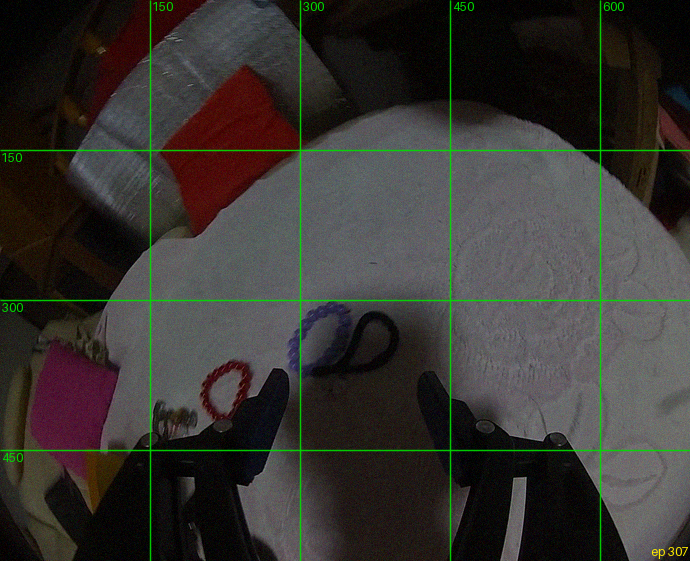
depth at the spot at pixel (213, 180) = 604 mm.
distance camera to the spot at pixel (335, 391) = 173 mm.
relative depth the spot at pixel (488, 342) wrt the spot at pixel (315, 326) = -70 mm.
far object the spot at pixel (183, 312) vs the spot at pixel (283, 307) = The spot at pixel (183, 312).
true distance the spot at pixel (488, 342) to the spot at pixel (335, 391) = 103 mm.
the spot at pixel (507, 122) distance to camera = 218 mm.
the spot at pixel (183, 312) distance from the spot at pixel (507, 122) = 523 mm.
